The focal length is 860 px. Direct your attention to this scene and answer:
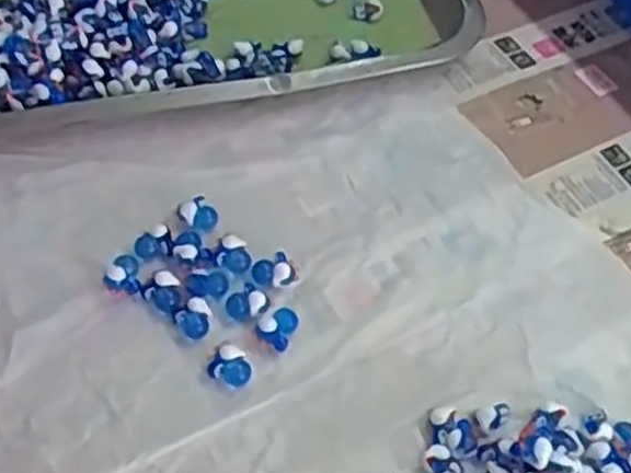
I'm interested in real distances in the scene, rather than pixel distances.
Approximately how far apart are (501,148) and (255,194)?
0.455 ft

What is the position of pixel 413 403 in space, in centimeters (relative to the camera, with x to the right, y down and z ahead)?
(4.3, 7.3, 38.1)

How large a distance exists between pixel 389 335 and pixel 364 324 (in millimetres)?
13

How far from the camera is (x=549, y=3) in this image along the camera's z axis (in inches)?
21.34

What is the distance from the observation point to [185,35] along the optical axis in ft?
1.609

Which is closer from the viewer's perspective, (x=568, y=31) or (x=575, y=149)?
(x=575, y=149)

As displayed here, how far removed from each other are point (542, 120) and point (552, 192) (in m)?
0.050

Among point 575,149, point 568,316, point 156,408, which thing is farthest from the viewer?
point 575,149

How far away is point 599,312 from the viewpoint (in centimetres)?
41.5

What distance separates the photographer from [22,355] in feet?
1.233

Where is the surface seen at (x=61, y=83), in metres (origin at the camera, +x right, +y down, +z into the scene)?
(-0.136, -0.082, 0.451)

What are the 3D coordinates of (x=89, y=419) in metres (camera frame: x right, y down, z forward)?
(-0.097, 0.079, 0.365)

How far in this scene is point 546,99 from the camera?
0.495 m

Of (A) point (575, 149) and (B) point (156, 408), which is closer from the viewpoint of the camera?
(B) point (156, 408)

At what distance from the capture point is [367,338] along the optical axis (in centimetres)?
39.6

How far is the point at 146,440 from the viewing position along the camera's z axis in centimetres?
35.8

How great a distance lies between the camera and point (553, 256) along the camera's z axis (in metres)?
0.431

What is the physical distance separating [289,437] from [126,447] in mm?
69

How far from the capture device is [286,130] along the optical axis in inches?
18.20

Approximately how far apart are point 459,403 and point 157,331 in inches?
5.47

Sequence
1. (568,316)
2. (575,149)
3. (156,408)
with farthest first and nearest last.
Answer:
(575,149) → (568,316) → (156,408)

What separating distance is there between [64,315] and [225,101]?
0.479ft
